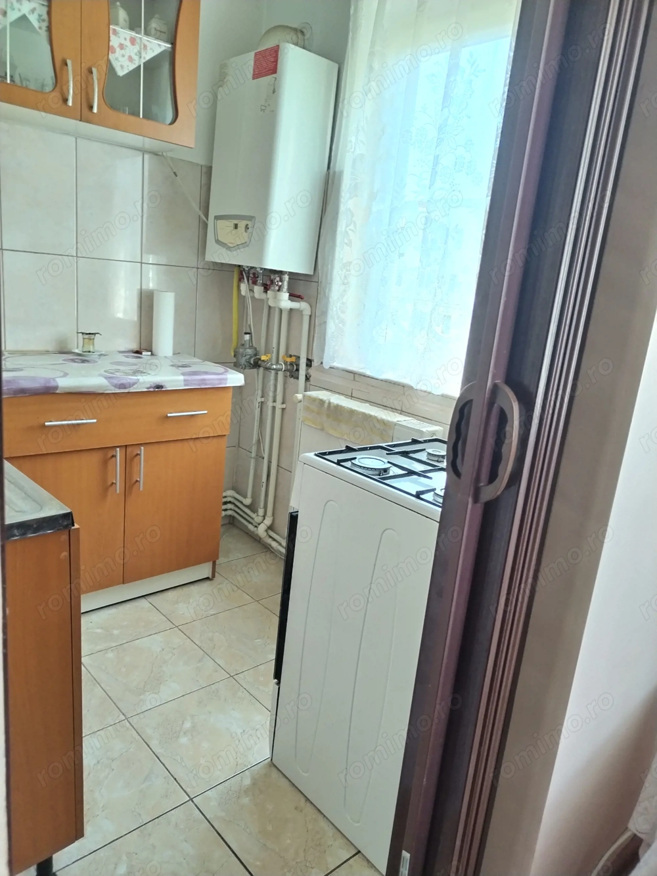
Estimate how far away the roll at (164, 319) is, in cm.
262.7
